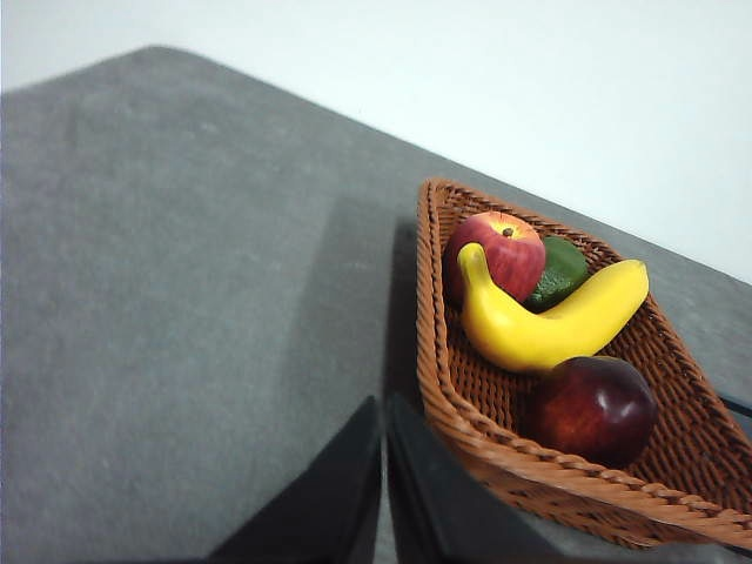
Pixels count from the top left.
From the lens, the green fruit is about 0.395 m away.
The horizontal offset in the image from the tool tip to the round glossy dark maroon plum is 0.105 m to the right.
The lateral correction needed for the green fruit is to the right.
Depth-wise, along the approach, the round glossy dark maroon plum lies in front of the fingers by 0.126 m.
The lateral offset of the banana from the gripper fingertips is 0.082 m to the right.
